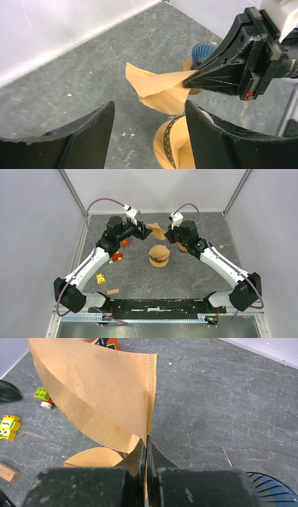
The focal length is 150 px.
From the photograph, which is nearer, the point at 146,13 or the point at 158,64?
the point at 158,64

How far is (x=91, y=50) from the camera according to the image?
551 mm

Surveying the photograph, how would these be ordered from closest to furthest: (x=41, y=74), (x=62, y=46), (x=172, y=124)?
(x=172, y=124) < (x=41, y=74) < (x=62, y=46)

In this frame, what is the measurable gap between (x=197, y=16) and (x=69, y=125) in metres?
0.817

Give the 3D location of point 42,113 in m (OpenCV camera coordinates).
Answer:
(-0.303, 0.080, 0.417)

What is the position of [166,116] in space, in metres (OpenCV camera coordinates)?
(0.048, 0.097, 0.467)

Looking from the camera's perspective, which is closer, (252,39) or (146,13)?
(252,39)

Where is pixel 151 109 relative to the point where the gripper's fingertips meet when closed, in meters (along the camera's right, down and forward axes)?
(0.002, 0.059, 0.322)

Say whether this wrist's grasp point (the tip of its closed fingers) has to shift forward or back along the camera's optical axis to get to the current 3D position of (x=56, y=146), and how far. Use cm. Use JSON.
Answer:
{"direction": "back", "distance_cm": 9.1}

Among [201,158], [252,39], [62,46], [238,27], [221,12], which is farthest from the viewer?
[221,12]

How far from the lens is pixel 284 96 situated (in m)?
0.577

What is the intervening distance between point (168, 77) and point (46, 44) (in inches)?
18.58

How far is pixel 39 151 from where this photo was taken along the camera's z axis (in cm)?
4.9

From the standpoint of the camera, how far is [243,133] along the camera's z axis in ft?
0.230

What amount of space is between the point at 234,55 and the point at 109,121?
0.150m

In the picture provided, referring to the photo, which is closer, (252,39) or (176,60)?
(252,39)

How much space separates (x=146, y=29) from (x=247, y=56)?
1.783 ft

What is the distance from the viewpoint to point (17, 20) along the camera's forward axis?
0.393 meters

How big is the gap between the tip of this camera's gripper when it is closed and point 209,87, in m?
0.123

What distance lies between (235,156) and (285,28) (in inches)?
5.65

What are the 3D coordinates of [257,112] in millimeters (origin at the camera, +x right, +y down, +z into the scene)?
(370, 96, 524)

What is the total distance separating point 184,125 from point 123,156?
0.203 metres

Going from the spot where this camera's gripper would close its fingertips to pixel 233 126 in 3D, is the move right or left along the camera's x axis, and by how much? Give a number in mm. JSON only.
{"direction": "right", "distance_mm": 48}

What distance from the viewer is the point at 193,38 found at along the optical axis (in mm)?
667

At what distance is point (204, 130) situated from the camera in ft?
0.310

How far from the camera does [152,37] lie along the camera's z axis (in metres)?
0.631

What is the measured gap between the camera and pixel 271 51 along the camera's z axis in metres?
0.143
